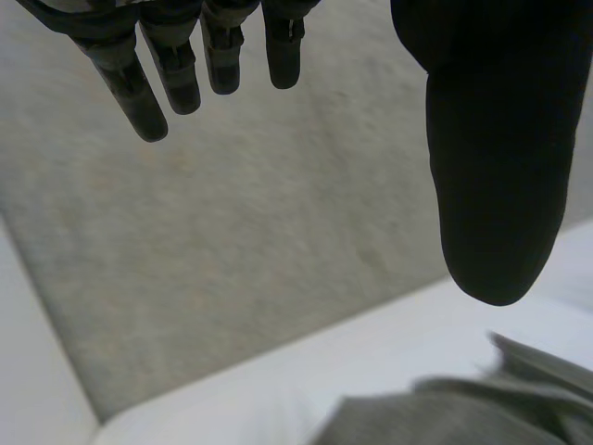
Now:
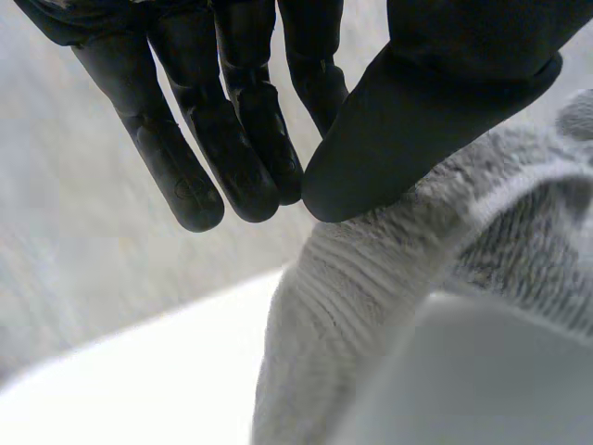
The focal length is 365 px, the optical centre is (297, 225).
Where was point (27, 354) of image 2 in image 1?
[126, 397]
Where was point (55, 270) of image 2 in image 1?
[148, 324]
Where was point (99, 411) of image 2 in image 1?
out of view
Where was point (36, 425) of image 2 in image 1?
out of view
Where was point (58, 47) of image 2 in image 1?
hidden
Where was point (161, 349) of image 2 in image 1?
[240, 400]
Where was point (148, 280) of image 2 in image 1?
[226, 332]
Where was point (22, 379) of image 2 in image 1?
[123, 419]
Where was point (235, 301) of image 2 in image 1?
[305, 352]
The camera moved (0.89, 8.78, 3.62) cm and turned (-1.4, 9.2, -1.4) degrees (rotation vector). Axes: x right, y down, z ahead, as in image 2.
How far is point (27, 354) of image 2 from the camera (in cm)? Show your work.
In image 1: (126, 397)
Lens distortion: small
Corrected for the turn = (126, 397) rotated by (1.4, -9.2, 1.4) degrees = (46, 397)
Shift in y = 397 - 354 = 43 px
Pixels from centre = 397 - 225 = 172 px
Depth = (focal length * move down - pixels from centre * move ahead) / shift = (365 * 8.78 - 172 * 3.62) / 43 = (3204.7 - 622.64) / 43 = 2582.06 / 43 = 60.0 cm
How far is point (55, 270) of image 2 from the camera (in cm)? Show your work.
In image 1: (148, 324)
Lens distortion: small
Corrected for the turn = (148, 324) rotated by (1.4, -9.2, 1.4) degrees = (73, 318)
Shift in y = 318 - 270 = 48 px
Pixels from centre = 318 - 225 = 93 px
Depth = (focal length * move down - pixels from centre * move ahead) / shift = (365 * 8.78 - 93 * 3.62) / 48 = (3204.7 - 336.66) / 48 = 2868.04 / 48 = 59.8 cm
